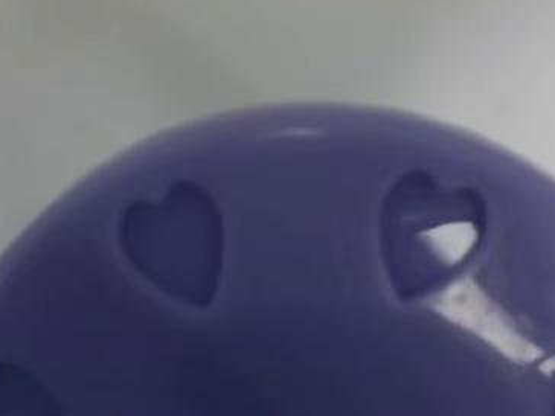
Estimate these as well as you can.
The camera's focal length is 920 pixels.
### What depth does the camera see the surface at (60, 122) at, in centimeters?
20.1 cm

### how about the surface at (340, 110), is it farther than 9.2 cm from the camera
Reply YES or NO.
YES

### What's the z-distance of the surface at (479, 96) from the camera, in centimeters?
20.1 cm

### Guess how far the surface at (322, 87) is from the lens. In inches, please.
7.9 in

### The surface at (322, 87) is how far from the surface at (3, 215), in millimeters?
75 mm

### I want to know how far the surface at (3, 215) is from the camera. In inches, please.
8.0 in

